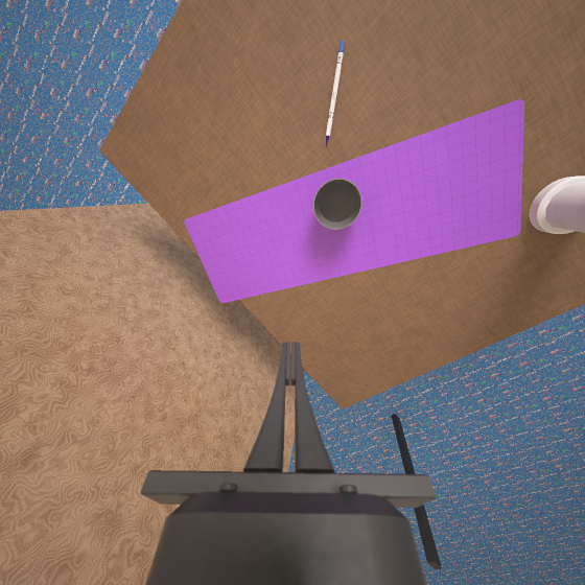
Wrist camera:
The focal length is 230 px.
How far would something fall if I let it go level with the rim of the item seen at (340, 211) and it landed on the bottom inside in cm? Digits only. 5.9
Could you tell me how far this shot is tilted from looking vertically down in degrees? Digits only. 25
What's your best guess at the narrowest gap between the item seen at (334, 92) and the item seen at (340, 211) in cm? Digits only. 6.0
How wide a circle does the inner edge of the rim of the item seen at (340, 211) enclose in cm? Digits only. 7.9
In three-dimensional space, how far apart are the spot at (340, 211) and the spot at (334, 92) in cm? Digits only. 18.8
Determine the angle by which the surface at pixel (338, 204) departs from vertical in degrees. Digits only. 90
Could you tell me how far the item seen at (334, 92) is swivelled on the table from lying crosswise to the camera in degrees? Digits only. 83
